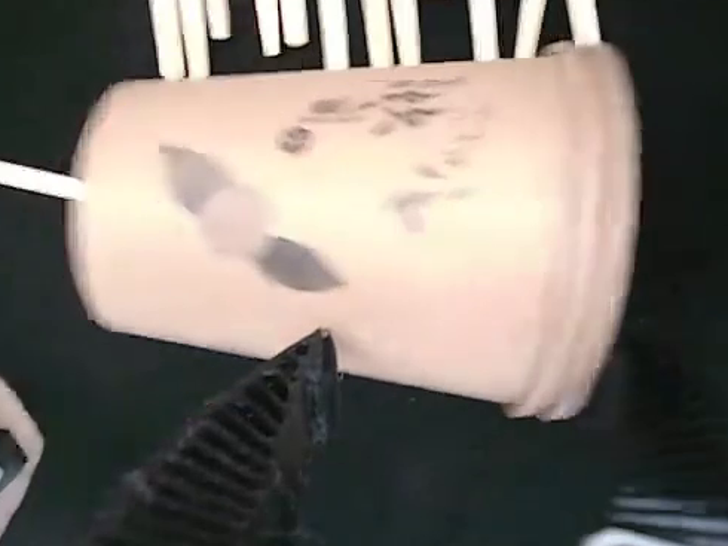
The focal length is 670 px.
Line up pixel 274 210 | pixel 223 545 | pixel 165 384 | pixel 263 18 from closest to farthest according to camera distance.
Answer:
pixel 223 545
pixel 274 210
pixel 263 18
pixel 165 384

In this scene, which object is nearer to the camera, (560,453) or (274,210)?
(274,210)

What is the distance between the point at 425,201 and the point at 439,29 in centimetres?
6.4

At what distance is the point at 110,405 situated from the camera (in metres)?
0.209

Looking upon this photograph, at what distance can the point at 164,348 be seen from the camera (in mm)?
197

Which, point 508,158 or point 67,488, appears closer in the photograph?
point 508,158

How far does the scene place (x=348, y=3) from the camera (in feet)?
0.499

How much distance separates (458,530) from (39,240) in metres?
0.156

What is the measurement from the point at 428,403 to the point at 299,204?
4.24 inches

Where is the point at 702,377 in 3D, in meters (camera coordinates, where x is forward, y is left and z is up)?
(0.190, -0.099, -0.030)

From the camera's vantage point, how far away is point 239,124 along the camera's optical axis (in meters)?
0.117

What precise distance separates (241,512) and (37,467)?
0.528ft

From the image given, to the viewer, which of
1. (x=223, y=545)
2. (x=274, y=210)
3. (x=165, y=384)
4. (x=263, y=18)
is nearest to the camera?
(x=223, y=545)

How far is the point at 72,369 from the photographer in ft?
0.668

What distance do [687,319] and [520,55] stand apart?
0.088 m

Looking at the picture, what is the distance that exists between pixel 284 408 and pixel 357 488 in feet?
0.389

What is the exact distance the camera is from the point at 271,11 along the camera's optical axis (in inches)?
6.02

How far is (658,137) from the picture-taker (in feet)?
0.519

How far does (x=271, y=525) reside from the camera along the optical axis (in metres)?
0.094

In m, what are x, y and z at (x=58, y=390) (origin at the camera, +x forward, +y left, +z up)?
(0.208, 0.091, -0.035)

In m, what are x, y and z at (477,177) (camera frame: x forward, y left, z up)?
(0.105, -0.018, 0.015)

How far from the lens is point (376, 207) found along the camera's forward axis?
108mm

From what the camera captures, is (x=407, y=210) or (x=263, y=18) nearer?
(x=407, y=210)
